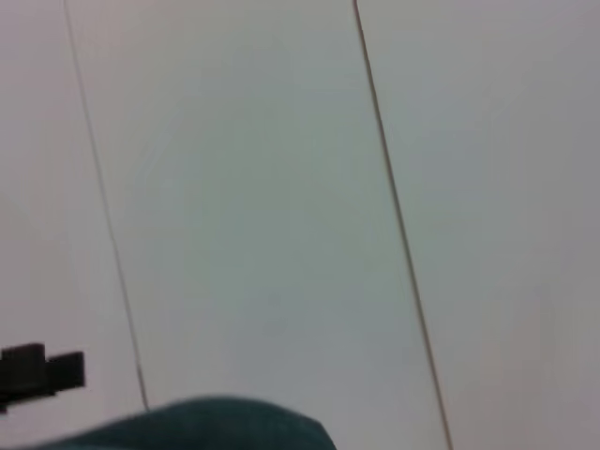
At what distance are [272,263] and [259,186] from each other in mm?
70

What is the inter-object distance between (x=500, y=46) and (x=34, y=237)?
0.576 metres

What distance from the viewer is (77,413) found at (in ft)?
2.267

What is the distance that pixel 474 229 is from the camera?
408 millimetres

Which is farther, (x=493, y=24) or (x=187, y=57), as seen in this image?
(x=187, y=57)

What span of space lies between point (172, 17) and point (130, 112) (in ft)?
0.352

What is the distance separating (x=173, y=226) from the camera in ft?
1.864

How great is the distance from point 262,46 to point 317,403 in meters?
0.312

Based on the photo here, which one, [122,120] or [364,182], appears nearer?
[364,182]

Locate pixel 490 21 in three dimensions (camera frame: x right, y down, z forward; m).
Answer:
(0.126, -0.140, 0.391)

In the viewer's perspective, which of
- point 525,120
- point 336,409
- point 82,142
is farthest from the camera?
point 82,142

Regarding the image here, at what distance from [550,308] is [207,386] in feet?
1.096

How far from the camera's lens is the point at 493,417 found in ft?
1.360

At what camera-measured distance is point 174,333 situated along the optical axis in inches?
22.98

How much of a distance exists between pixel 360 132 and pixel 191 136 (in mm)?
179

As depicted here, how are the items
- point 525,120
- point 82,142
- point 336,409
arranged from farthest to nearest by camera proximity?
1. point 82,142
2. point 336,409
3. point 525,120

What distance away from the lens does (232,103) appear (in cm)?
51.1

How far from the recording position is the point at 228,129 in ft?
1.697

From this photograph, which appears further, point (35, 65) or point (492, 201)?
point (35, 65)

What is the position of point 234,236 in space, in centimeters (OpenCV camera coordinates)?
(-6.6, 0.9, 52.6)

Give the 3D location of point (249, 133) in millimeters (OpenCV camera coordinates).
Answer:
(-50, -83, 505)

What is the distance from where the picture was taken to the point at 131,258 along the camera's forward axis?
0.608 metres

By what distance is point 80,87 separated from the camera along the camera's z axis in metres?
0.623
